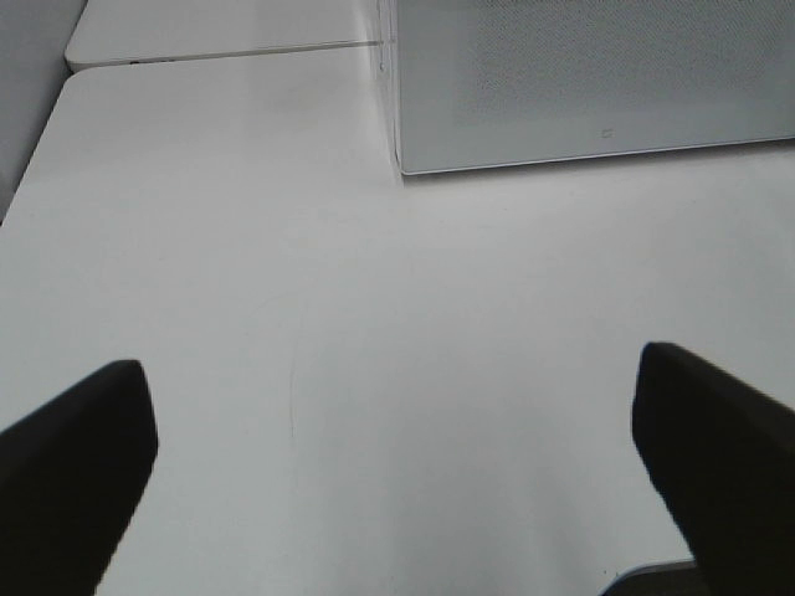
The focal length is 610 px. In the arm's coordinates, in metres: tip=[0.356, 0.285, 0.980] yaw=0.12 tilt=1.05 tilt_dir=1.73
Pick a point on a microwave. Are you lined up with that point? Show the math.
Microwave: pixel (584, 75)
Spot straight below the gripper: below the image
Offset right in the image ≈ 0.134 m
Offset up in the image ≈ 0.353 m
Image right, in the arm's axes = (cos(yaw), sin(yaw)) = (cos(0.12), sin(0.12)) = (0.993, 0.120)
Image up, in the arm's axes = (-sin(yaw), cos(yaw)) = (-0.120, 0.993)
Move = offset right * image right + offset up * image up = 0.134 * (0.993, 0.120) + 0.353 * (-0.120, 0.993) = (0.091, 0.367) m
New position = tip + move = (0.356, 0.285) + (0.091, 0.367) = (0.447, 0.652) m
Length of the move = sqrt(0.091^2 + 0.367^2) = 0.378 m
Lined up (within 0.02 m)? 0.378 >= 0.02, so no
